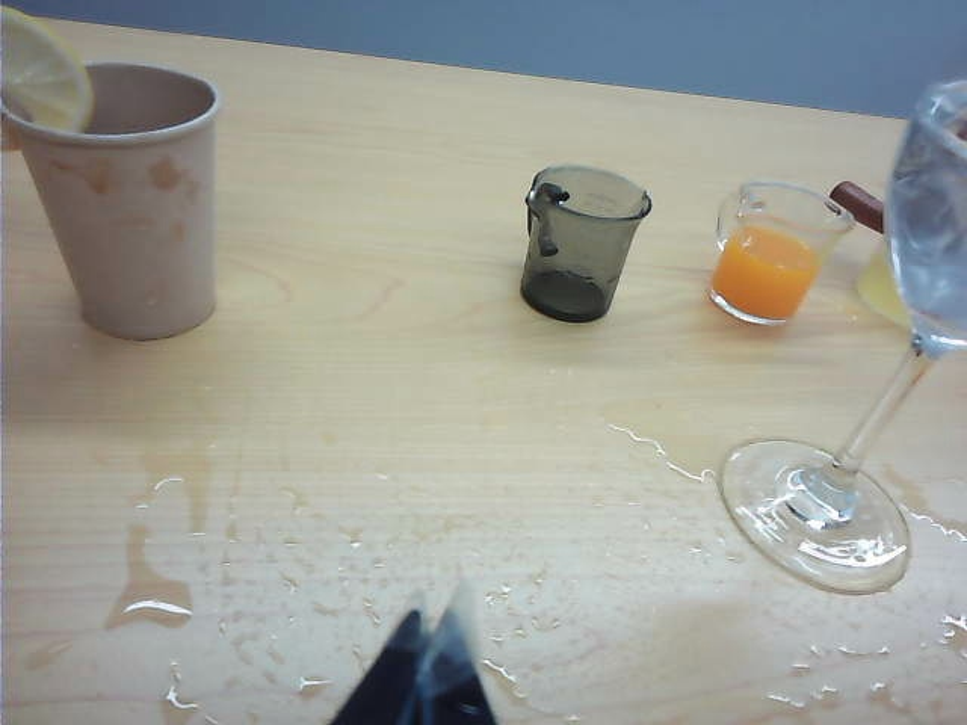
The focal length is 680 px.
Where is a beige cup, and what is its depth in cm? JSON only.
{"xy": [129, 198], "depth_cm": 24.5}
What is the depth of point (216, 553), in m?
0.22
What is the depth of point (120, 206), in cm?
24.6
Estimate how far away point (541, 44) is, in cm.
66.2
